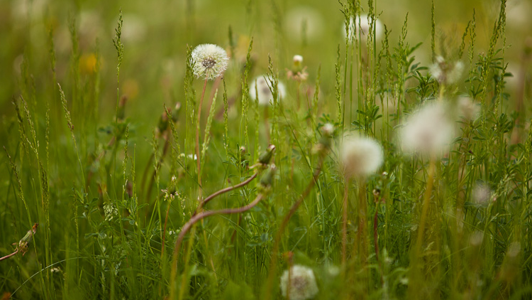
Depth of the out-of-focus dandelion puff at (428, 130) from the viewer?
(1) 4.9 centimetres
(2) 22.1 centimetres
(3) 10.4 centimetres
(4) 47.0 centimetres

(4) 47.0 centimetres

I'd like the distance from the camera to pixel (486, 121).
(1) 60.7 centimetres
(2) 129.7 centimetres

(1) 60.7 centimetres

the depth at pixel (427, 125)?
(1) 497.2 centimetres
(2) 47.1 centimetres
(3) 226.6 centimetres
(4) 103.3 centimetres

(2) 47.1 centimetres

